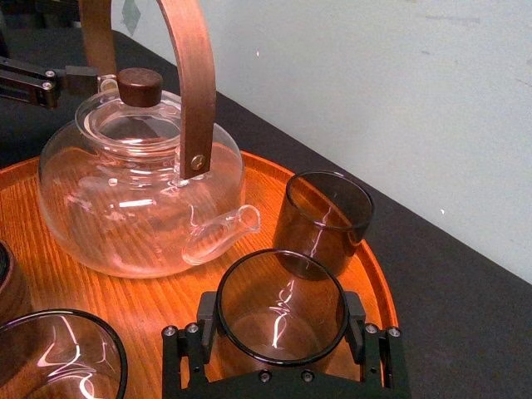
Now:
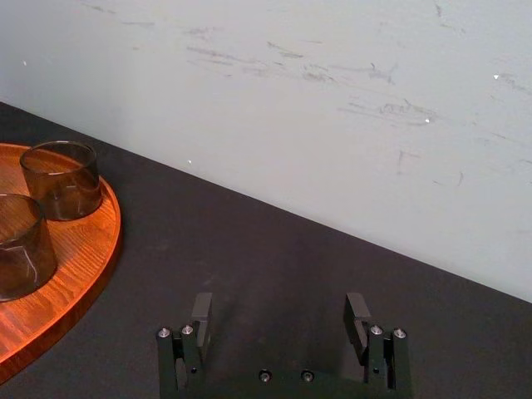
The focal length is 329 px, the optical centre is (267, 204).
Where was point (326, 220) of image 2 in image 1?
out of view
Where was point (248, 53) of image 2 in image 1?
out of view
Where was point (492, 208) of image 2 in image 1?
out of view
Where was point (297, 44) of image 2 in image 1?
out of view
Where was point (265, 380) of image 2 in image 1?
on the gripper
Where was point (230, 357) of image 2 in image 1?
out of view
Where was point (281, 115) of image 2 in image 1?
out of view
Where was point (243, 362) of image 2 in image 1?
out of view
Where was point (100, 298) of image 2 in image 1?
out of view
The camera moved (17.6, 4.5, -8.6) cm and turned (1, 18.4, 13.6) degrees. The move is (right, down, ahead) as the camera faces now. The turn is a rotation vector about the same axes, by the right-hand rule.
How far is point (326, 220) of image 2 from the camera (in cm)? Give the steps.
Same point in image 1: out of view, so can't triangulate
Estimated depth ≈ 42.5 cm
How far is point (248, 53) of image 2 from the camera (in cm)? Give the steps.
Same point in image 1: out of view, so can't triangulate
Estimated depth ≈ 36.0 cm
